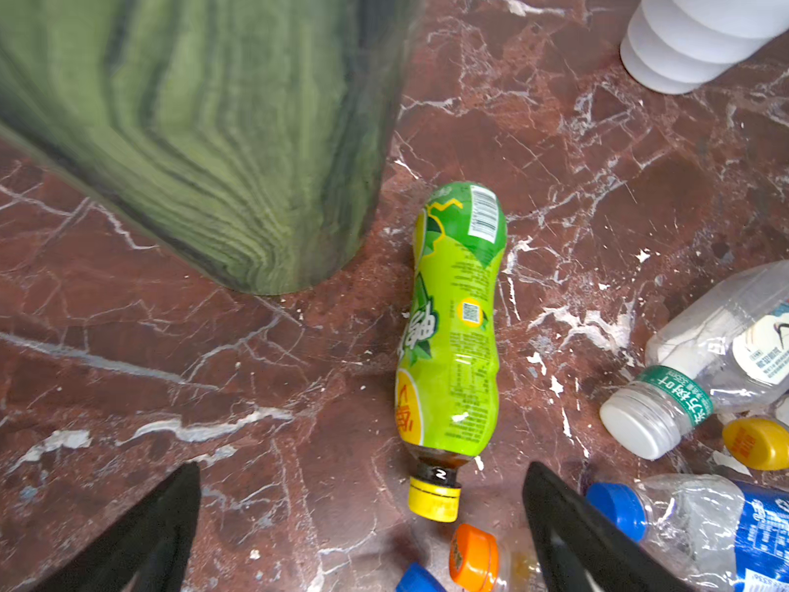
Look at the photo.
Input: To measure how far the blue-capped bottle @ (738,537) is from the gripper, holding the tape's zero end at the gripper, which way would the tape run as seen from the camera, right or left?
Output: right
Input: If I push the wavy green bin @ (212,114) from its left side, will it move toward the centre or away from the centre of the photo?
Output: toward the centre
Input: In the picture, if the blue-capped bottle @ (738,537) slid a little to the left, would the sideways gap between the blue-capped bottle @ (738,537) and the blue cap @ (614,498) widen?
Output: no
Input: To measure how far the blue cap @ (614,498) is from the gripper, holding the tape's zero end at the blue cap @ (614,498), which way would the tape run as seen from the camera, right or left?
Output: left
